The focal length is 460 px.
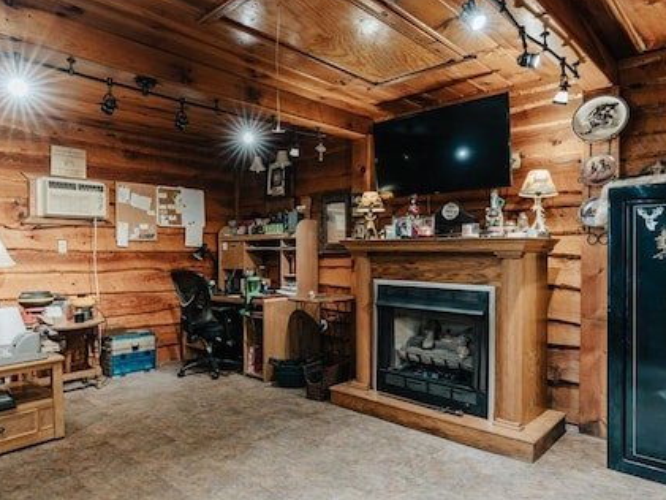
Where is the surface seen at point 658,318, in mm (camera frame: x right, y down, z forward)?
(1807, 388, 2621)

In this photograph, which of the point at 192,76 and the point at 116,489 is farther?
the point at 192,76

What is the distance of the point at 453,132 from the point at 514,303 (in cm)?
139

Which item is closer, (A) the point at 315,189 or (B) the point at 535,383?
(B) the point at 535,383

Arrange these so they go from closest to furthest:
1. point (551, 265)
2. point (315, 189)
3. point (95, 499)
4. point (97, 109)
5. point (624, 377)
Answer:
1. point (95, 499)
2. point (624, 377)
3. point (551, 265)
4. point (97, 109)
5. point (315, 189)

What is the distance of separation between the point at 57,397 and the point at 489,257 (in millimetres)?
3043

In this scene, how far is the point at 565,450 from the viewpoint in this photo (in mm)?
2941

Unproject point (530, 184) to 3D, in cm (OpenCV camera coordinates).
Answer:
(134, -44, 321)

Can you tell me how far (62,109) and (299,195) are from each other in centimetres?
243

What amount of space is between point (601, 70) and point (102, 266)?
14.9ft

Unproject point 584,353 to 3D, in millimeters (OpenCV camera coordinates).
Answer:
(1725, 720, 3211)

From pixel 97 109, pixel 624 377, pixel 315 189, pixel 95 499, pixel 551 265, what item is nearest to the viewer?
pixel 95 499

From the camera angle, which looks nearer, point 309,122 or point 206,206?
point 309,122

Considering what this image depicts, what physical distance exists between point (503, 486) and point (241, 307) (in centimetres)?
320

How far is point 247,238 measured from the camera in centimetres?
510

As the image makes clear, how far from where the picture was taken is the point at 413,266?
3.46m

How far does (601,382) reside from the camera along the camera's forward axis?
10.3 ft

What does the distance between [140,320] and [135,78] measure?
2812mm

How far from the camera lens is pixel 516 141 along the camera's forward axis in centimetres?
363

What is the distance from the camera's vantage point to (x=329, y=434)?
3.12m

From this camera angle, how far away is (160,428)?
3.15m

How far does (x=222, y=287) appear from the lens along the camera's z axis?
5.43 meters

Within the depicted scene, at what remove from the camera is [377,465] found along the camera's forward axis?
266 centimetres
